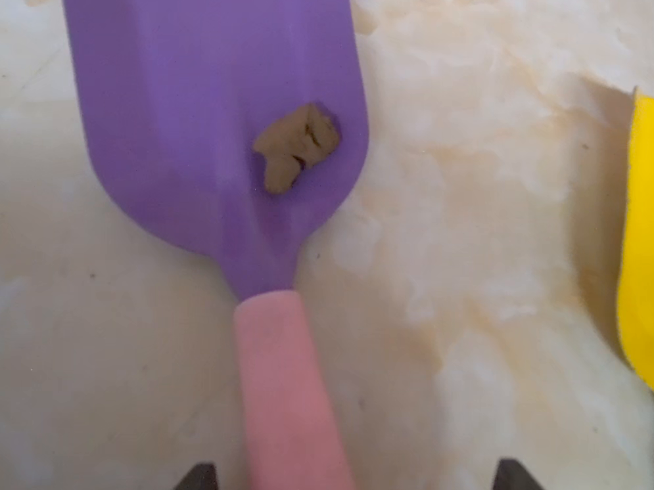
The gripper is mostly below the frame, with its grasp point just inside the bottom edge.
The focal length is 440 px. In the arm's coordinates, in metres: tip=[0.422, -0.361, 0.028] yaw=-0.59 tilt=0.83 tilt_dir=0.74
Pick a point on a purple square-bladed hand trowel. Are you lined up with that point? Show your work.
Purple square-bladed hand trowel: pixel (209, 6)
Where the gripper would land if lowered straight down: (354, 484)
Offset right in the picture ≈ -0.041 m
Offset up in the picture ≈ 0.110 m
Picture right, in the arm's axes = (cos(yaw), sin(yaw)) = (cos(-0.59), sin(-0.59)) = (0.831, -0.556)
Picture up, in the arm's axes = (-sin(yaw), cos(yaw)) = (0.556, 0.831)
Move = offset right × picture right + offset up × picture up = -0.041 × (0.831, -0.556) + 0.110 × (0.556, 0.831) = (0.027, 0.114) m
Target = tip + move = (0.422, -0.361) + (0.027, 0.114) = (0.449, -0.247) m
Length of the move = √(0.027² + 0.114²) = 0.117 m
Lined up (within 0.02 m)? 0.117 ≥ 0.02, so no
